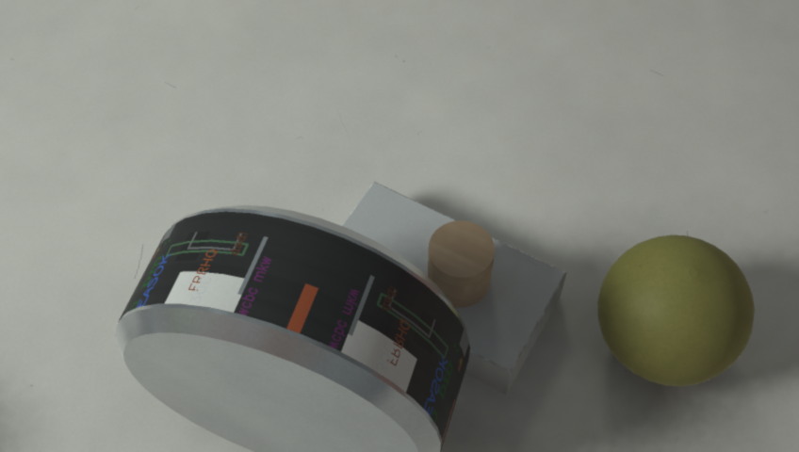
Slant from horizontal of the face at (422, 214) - 0 deg
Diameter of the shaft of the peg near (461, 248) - 0.019 metres
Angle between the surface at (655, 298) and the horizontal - 35 deg
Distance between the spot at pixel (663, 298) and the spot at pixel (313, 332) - 0.102 metres
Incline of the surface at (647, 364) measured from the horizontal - 83 deg
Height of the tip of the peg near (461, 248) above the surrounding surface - 0.018 metres
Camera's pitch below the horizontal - 58 deg
